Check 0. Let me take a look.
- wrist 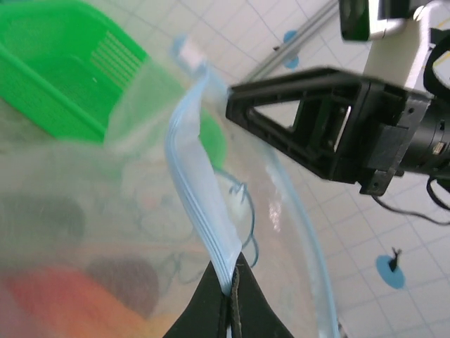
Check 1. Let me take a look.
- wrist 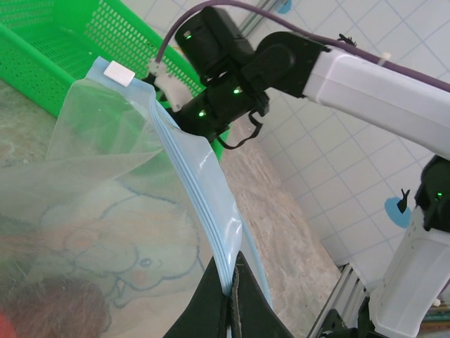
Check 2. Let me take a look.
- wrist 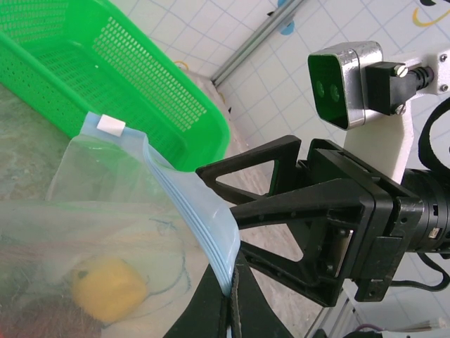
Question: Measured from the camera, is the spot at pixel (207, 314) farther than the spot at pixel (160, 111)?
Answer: no

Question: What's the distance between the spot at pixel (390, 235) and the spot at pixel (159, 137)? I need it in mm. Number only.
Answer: 469

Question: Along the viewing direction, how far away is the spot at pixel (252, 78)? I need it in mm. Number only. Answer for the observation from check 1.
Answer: 311

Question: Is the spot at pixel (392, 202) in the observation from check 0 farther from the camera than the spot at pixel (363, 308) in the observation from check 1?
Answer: yes

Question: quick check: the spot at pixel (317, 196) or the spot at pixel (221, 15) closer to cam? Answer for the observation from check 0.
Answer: spot at pixel (221, 15)

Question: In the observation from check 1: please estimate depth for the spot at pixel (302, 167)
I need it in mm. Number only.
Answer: 799

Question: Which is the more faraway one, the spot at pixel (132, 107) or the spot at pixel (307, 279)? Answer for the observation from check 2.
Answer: spot at pixel (132, 107)

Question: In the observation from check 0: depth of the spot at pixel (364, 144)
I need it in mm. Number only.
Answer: 165

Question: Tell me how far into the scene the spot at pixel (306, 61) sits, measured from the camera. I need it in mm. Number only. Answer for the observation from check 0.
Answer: 818

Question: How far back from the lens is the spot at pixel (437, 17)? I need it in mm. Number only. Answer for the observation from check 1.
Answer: 597

